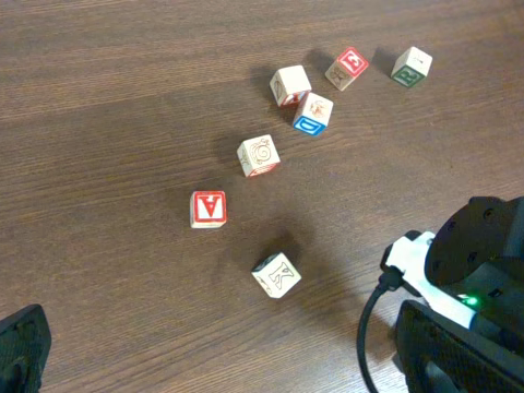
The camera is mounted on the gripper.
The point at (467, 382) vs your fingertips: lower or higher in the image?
The point at (467, 382) is lower in the image.
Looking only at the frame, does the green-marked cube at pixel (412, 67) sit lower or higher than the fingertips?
The green-marked cube at pixel (412, 67) is higher in the frame.
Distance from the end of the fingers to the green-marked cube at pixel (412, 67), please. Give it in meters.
0.439m from the fingertips.
